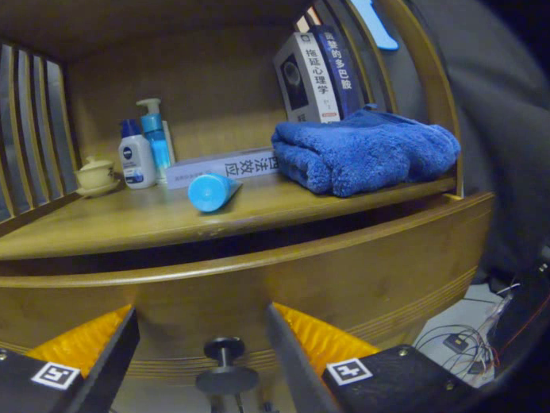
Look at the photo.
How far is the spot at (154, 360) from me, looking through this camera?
The depth is 13.2 centimeters.
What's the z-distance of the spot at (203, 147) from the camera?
Its depth is about 56.2 centimeters.
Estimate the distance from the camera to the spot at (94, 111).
Its depth is about 46.9 centimeters.
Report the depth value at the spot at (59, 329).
11.2 centimeters.
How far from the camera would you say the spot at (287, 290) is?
Somewhere near 14.5 centimeters.
